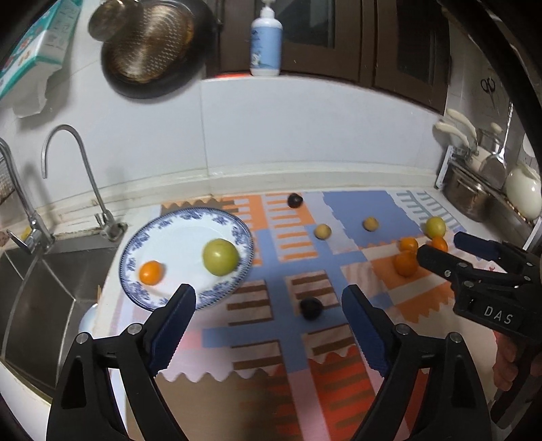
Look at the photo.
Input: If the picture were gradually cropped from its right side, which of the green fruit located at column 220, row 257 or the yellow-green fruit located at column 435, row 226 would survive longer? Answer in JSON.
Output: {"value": "the green fruit"}
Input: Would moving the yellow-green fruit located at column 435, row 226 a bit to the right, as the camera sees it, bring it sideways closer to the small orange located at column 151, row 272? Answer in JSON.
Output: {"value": "no"}
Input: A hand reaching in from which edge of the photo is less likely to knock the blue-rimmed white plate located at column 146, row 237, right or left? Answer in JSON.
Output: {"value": "right"}
